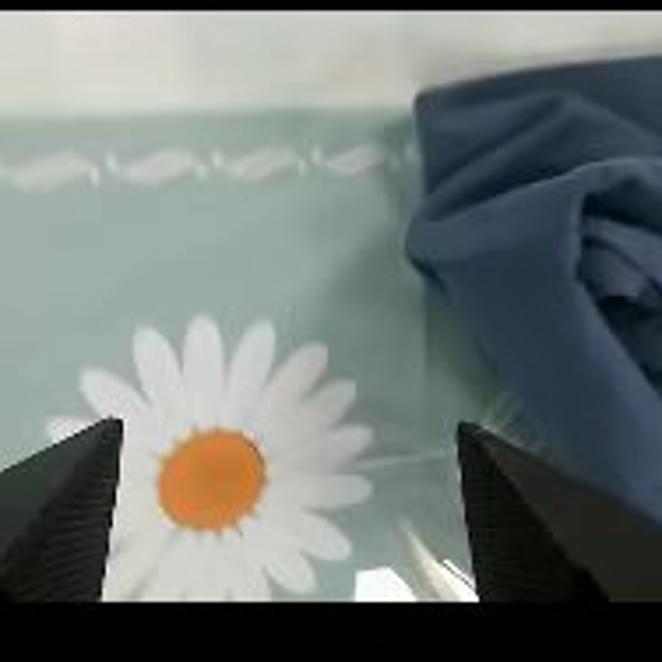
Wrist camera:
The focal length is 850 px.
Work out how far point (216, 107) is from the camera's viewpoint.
About 0.279 m

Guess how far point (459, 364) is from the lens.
About 0.319 m

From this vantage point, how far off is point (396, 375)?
About 0.311 m

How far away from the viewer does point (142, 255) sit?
About 0.276 m

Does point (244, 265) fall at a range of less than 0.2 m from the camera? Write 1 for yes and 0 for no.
0

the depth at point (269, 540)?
About 0.304 m

